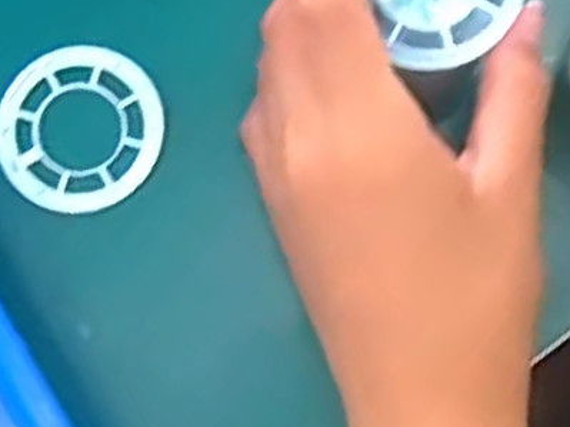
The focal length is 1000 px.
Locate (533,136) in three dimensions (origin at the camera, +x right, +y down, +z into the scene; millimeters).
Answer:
(71, -22, 291)

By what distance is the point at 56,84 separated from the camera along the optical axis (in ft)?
1.137

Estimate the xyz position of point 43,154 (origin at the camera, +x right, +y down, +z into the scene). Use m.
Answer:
(-0.084, -0.020, 0.344)

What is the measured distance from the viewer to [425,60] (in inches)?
11.61

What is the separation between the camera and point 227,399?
0.338 meters

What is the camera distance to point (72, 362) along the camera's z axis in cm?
33.2

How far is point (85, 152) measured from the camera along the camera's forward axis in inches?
13.51

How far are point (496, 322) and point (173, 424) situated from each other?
116 mm

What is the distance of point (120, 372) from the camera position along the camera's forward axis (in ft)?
1.098

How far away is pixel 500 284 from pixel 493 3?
0.084m

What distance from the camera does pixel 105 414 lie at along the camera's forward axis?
33.2 cm

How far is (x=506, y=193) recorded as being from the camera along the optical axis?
0.940 feet

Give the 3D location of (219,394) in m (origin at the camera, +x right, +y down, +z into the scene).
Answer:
(-0.022, 0.061, 0.338)

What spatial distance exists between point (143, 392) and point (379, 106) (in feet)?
0.421

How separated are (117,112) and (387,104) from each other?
10.8cm

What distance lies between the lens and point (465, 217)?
0.930 feet

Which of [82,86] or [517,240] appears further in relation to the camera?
[82,86]

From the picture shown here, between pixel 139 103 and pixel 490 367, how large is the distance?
5.84 inches

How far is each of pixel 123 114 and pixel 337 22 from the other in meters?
0.099
